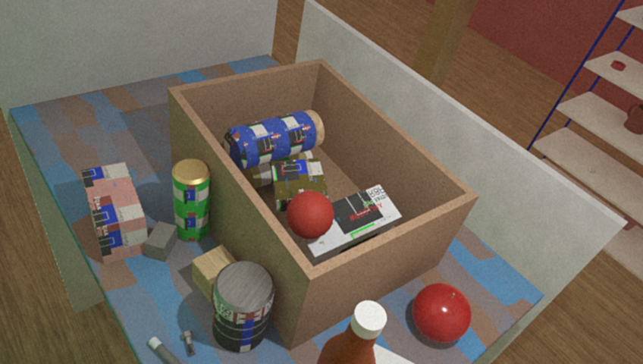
So how far away from us is the block located at (161, 241) in this picture, in inches? Digits only. Answer: 26.5
Which is closest to the camera between the bolt located at (189, 341) and the spot at pixel (429, 85)? Answer: bolt located at (189, 341)
Which object has the greater depth, the can located at (192, 199) or the spot at pixel (248, 14)? Answer: spot at pixel (248, 14)
The spot at pixel (396, 110) is further than the spot at pixel (356, 266) by how much, in inches? Digits only. Answer: 19.4
is the spot at pixel (58, 349) nearer to camera compared to the spot at pixel (335, 258) Answer: nope
